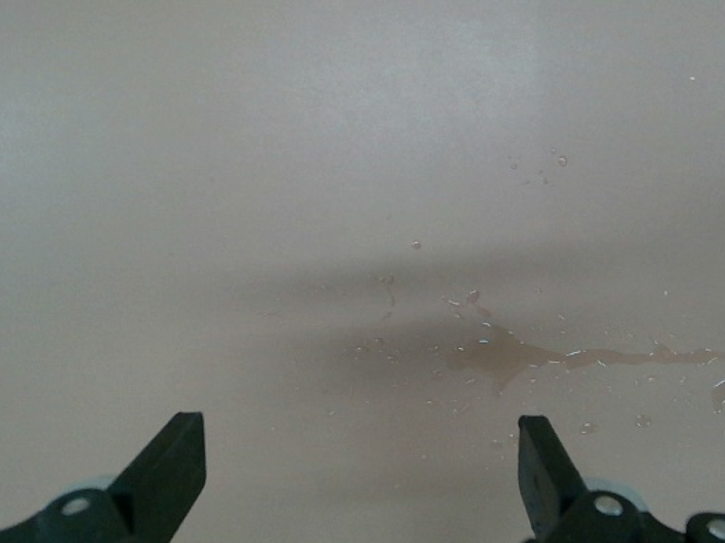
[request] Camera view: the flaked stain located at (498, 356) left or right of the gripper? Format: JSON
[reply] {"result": "right"}
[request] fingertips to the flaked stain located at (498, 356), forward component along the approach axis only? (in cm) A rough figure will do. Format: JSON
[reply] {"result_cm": 35}
